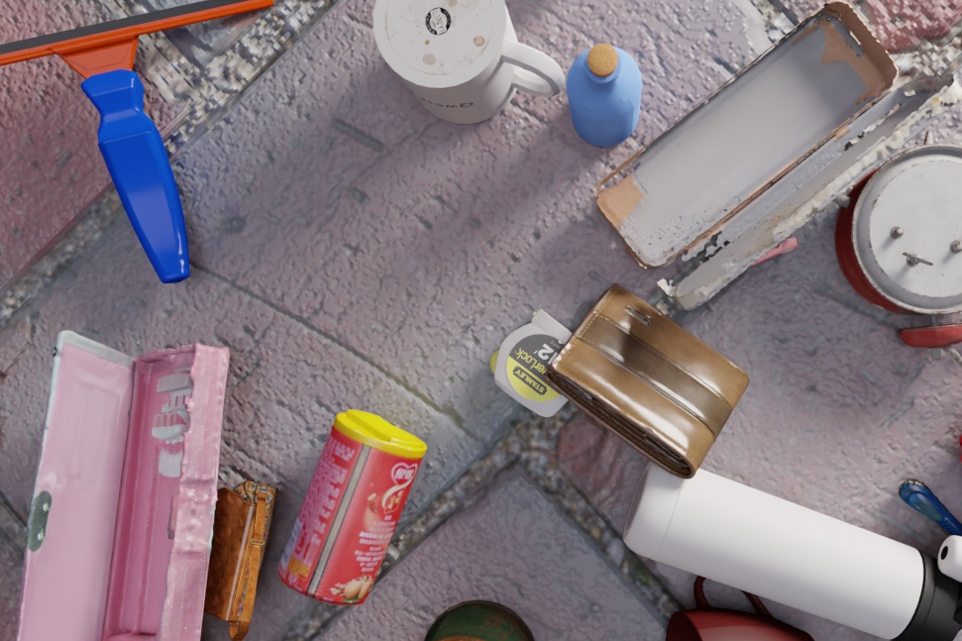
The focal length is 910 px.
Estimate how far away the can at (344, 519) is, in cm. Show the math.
Opposite edges: (386, 421), (315, 599)
Actual span ≈ 13.4 cm
Apparent span = √((386 − 315)² + (599 − 421)²) = 192 px
Depth = focal length × actual span ÷ apparent span = 910 × 13.4 ÷ 192 = 63.5 cm
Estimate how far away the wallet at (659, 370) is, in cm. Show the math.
Opposite edges: (577, 327), (720, 432)
Actual span ≈ 12.0 cm
Apparent span = √((720 − 577)² + (432 − 327)²) = 177 px
Depth = focal length × actual span ÷ apparent span = 910 × 12.0 ÷ 177 = 61.7 cm
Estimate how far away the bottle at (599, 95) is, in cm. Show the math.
Opposite edges: (603, 43), (603, 147)
Actual span ≈ 6.7 cm
Apparent span = 147 − 43 = 104 px
Depth = focal length × actual span ÷ apparent span = 910 × 6.7 ÷ 104 = 58.6 cm
